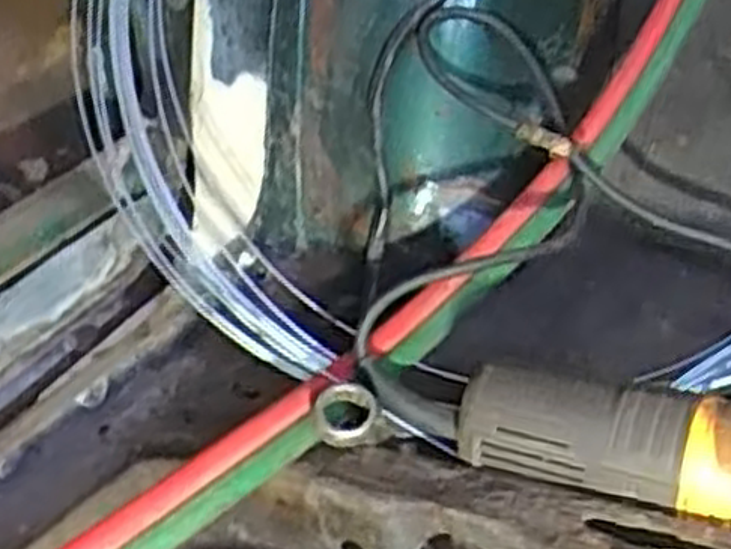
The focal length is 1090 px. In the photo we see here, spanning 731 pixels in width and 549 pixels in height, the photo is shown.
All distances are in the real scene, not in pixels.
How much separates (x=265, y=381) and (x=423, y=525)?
0.143 metres

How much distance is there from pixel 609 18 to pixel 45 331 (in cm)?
41.8

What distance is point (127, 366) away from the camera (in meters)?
0.614

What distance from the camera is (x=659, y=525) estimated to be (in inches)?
17.00

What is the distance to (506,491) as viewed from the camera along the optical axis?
465mm

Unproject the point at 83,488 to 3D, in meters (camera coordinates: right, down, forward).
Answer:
(-0.135, 0.102, 0.546)

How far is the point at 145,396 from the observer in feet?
1.961

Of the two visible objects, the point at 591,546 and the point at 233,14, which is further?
the point at 233,14

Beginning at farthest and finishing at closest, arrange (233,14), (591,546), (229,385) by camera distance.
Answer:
(233,14), (229,385), (591,546)

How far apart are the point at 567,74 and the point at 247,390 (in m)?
0.305

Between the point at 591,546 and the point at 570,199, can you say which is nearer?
the point at 591,546

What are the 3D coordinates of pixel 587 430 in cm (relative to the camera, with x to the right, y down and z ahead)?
(9.4, 6.6, 46.1)

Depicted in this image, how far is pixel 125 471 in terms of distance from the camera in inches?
21.84

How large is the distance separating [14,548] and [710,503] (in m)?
0.307

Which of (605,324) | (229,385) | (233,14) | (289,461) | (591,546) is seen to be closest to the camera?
(591,546)

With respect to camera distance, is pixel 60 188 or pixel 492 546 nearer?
pixel 492 546

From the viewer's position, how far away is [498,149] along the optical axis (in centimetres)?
64.9

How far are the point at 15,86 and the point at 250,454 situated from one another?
36.7cm

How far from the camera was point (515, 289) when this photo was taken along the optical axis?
2.317ft

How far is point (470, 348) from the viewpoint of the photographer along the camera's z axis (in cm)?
69.0

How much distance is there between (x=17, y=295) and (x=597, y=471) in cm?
32.0

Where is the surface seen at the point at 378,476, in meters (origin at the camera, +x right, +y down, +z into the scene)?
(0.006, 0.088, 0.489)

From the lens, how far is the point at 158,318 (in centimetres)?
65.6
